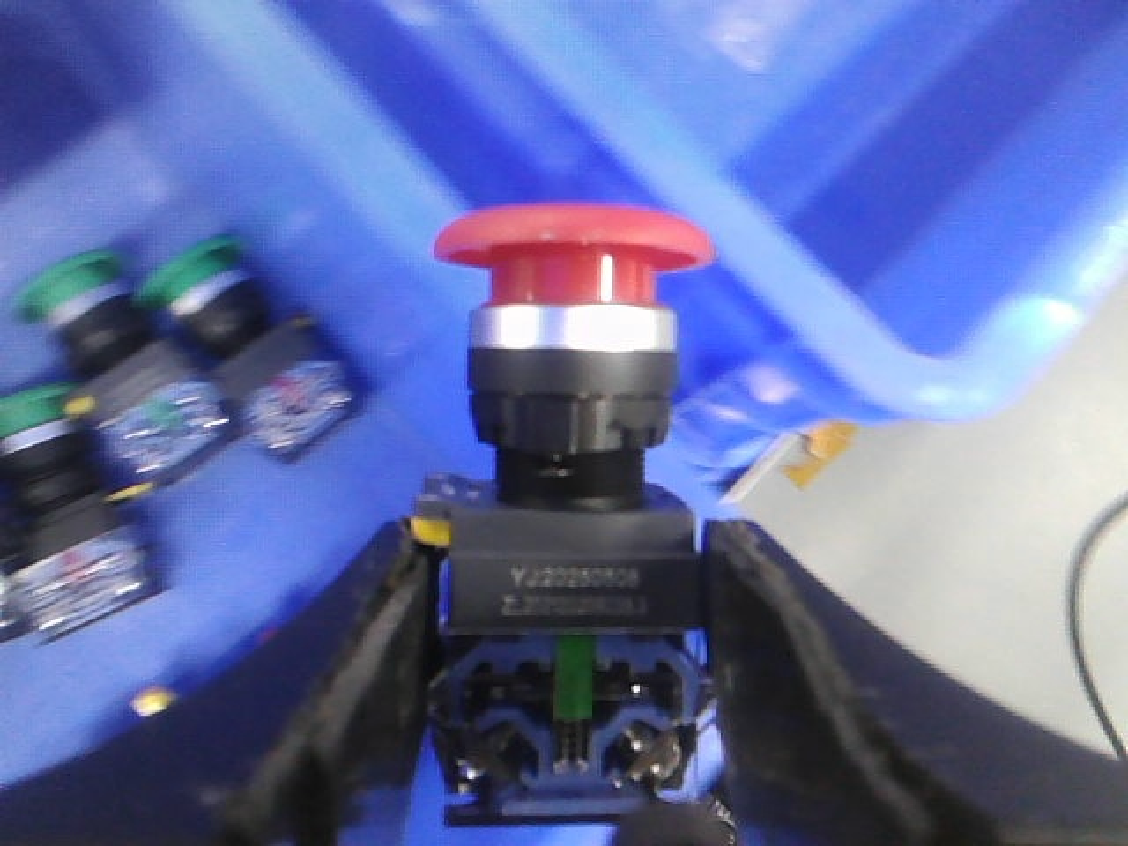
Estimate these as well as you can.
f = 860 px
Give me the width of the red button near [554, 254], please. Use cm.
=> 1.2
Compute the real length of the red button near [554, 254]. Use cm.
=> 3.4
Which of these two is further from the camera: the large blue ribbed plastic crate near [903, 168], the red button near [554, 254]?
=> large blue ribbed plastic crate
